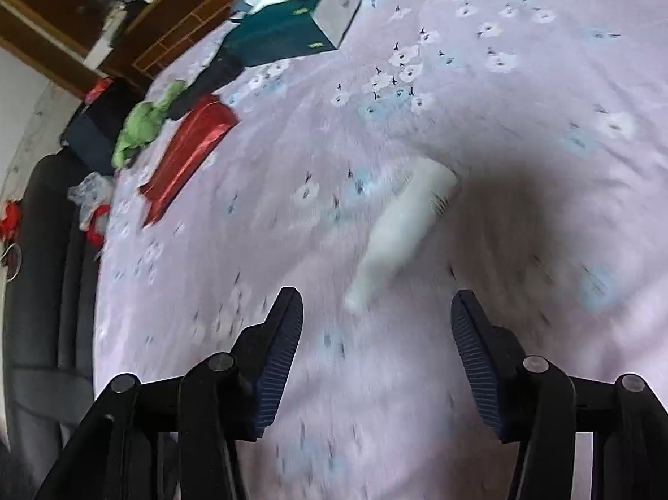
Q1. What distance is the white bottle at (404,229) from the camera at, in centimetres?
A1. About 19.5 centimetres

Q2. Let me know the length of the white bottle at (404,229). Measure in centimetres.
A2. About 10.1 centimetres

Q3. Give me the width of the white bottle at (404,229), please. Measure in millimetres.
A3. About 29 millimetres

